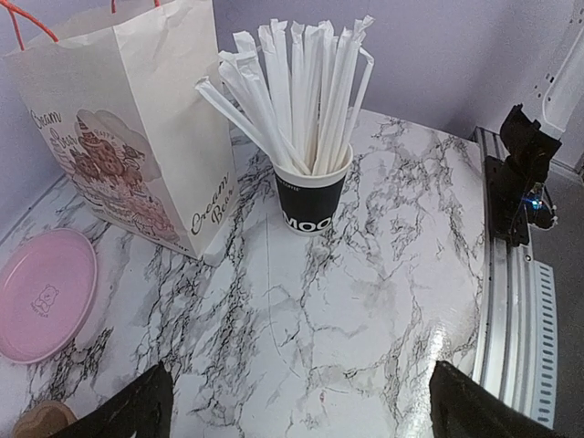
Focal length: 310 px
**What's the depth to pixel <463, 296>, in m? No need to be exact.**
Looks like 0.32 m.

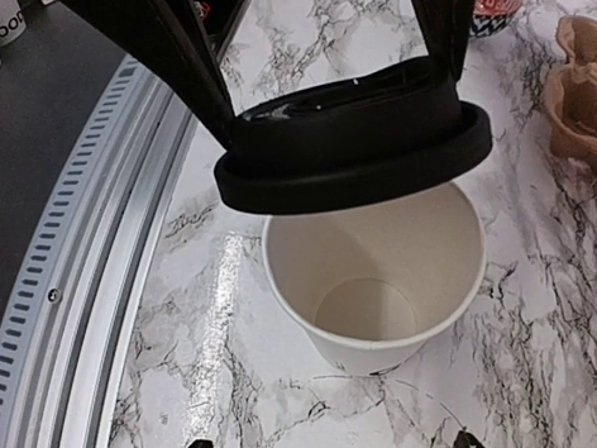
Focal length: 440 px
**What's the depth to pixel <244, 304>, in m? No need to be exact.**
Looks like 0.27 m.

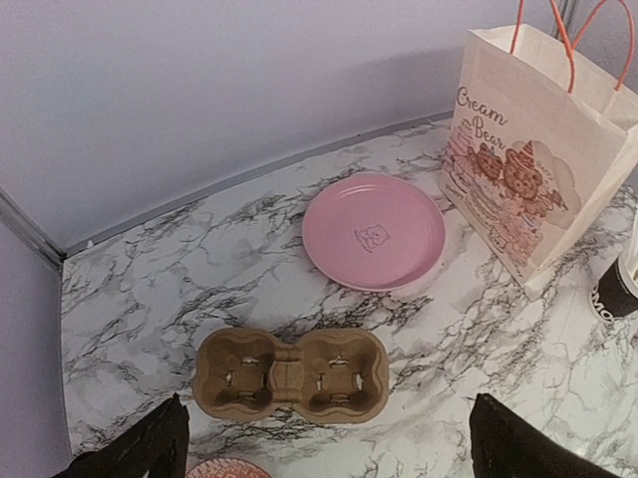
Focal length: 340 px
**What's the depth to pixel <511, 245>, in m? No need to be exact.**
Looks like 0.40 m.

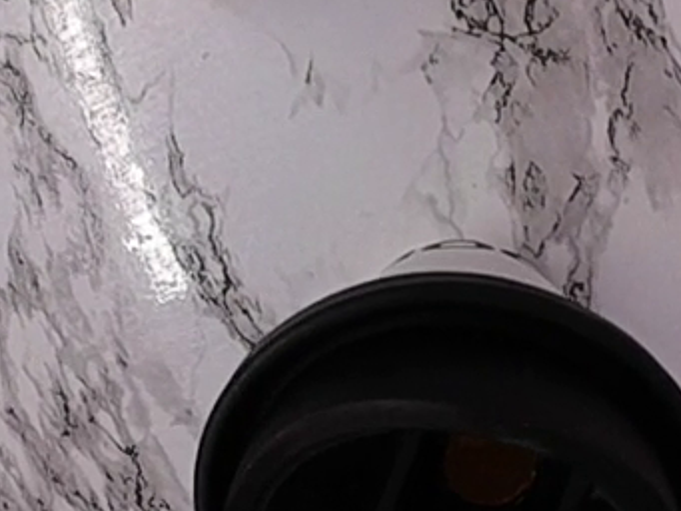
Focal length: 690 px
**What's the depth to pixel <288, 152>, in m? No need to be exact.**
Looks like 0.21 m.

